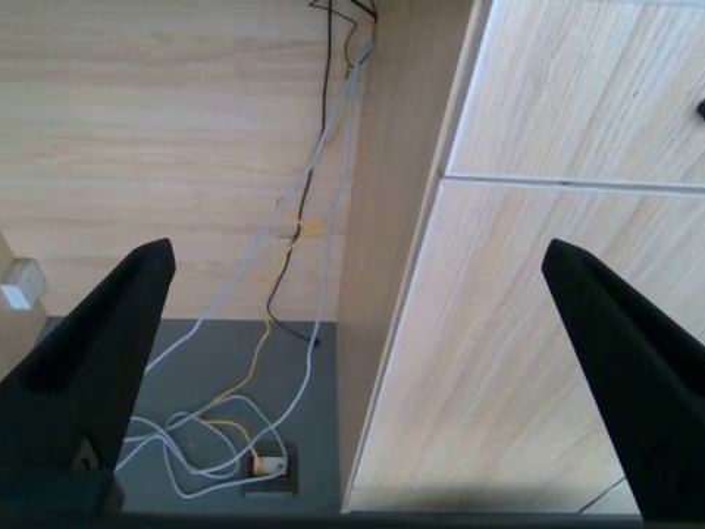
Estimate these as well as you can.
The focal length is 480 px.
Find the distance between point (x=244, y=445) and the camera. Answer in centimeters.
100.3
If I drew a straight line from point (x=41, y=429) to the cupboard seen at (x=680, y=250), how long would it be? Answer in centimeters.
46.5
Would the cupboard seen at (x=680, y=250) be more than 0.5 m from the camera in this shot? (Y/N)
N
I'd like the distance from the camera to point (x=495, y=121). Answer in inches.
12.9
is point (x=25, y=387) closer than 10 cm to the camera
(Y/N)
Y
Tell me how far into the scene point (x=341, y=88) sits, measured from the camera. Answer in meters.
0.792
